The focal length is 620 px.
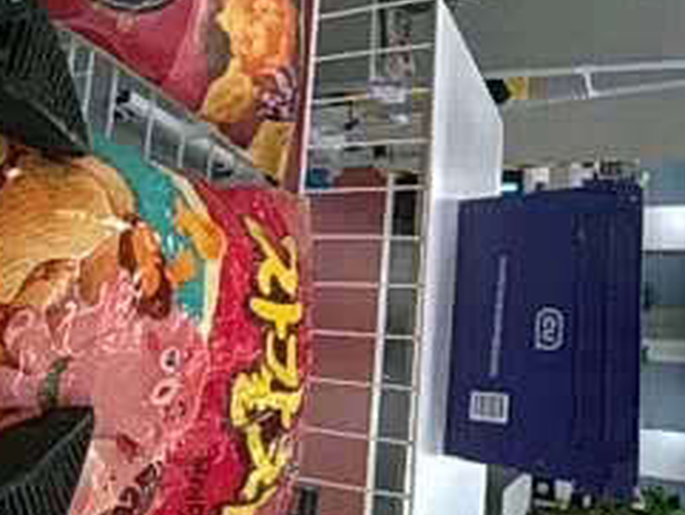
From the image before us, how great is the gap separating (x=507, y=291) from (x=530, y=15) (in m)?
1.314

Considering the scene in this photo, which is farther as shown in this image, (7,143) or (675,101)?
(675,101)

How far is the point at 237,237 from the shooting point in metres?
0.245

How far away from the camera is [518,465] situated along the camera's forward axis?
107.1cm

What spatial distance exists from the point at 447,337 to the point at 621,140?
154.1 cm

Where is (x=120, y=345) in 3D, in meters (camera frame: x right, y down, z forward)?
(-0.064, 0.026, 0.175)

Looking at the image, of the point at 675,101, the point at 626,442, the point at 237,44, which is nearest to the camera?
the point at 237,44

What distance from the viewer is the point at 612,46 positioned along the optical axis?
6.416 ft

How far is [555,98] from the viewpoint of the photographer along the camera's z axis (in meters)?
2.037

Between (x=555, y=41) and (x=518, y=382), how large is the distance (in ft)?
4.463

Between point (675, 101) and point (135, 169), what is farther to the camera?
point (675, 101)

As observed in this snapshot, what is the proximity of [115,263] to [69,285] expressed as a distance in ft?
0.056

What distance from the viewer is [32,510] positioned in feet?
0.452

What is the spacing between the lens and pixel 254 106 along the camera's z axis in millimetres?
301

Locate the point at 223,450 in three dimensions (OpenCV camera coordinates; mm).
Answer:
(-46, 74, 232)

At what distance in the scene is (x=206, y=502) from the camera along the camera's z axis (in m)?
0.227

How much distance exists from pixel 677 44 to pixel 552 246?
1147 millimetres

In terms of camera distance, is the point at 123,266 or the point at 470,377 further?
the point at 470,377

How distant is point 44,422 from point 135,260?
0.052 metres

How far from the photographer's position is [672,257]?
6596mm

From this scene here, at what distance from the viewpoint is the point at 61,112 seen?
0.520 feet

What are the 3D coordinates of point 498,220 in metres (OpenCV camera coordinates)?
(0.294, -0.069, 1.186)

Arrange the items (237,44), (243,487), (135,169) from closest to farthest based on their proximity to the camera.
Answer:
(135,169)
(243,487)
(237,44)
